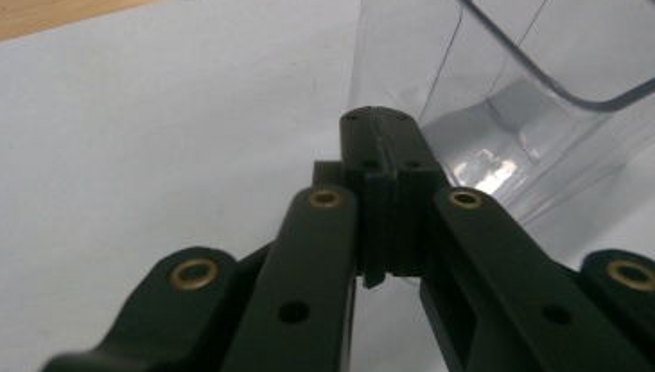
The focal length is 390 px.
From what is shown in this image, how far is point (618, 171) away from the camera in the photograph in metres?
0.17

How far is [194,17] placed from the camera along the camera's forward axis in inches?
8.11

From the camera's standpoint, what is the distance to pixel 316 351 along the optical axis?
0.05 m

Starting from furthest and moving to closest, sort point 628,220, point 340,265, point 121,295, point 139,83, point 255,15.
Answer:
point 255,15, point 139,83, point 628,220, point 121,295, point 340,265

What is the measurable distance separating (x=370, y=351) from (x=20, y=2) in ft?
0.88

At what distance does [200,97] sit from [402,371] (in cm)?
14.0

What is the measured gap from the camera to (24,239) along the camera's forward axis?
0.14m

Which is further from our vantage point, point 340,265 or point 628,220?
point 628,220

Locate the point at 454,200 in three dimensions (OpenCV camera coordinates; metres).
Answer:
(0.027, 0.003, 0.080)

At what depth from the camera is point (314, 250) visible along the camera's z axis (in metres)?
0.07

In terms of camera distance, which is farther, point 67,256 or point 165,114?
point 165,114

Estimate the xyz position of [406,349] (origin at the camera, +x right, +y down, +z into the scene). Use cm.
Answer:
(2.7, 5.5, 13.1)

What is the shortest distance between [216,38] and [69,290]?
130 millimetres

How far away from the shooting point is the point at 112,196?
153 millimetres

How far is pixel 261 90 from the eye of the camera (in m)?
0.18

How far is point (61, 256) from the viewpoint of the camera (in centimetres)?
14.1

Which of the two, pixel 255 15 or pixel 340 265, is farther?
pixel 255 15

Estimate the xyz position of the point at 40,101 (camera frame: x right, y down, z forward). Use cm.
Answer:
(-12.4, -3.7, 17.3)

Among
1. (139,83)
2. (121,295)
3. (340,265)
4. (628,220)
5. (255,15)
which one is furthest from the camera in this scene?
(255,15)

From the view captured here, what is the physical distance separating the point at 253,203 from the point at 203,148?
34mm

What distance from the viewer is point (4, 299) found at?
5.25 inches

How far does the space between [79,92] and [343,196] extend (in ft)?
0.51

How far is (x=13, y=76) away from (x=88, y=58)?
0.102 ft
